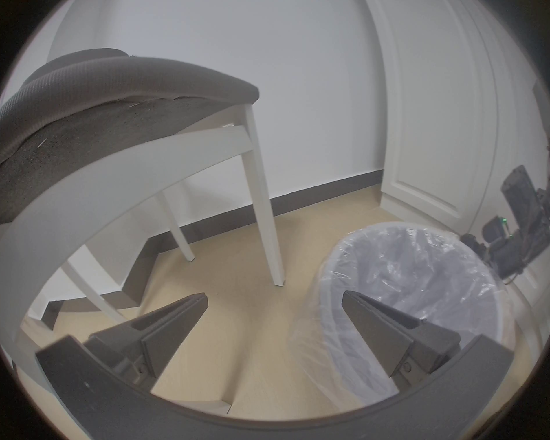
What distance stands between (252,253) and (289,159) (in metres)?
0.402

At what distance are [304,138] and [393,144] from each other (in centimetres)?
35.6

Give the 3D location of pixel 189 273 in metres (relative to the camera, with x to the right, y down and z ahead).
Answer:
(-0.305, 0.190, 0.468)

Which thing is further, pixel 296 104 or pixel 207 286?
pixel 296 104

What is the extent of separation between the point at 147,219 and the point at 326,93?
2.978ft

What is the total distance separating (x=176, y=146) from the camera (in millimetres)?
103

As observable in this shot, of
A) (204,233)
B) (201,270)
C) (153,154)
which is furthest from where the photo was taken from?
(204,233)

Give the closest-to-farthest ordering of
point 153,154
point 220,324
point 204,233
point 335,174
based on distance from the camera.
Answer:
point 153,154
point 220,324
point 204,233
point 335,174

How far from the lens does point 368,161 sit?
2.407ft

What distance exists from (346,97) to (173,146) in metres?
0.767

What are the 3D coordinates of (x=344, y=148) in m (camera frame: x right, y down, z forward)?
(0.337, -0.348, 0.644)

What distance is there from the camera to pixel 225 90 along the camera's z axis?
12.2 centimetres

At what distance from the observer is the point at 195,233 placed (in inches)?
23.69

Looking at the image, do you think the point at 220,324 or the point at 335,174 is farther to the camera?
the point at 335,174

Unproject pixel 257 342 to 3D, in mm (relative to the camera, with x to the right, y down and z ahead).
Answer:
(-38, 270, 270)

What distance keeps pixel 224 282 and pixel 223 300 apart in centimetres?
6.1

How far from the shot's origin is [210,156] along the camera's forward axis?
144mm

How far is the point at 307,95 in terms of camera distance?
0.478 metres

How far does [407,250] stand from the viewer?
21.1 cm

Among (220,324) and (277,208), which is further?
(277,208)

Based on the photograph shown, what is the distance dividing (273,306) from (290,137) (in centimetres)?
58.6

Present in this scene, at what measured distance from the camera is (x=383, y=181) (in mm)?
553

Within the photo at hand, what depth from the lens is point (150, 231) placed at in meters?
0.524
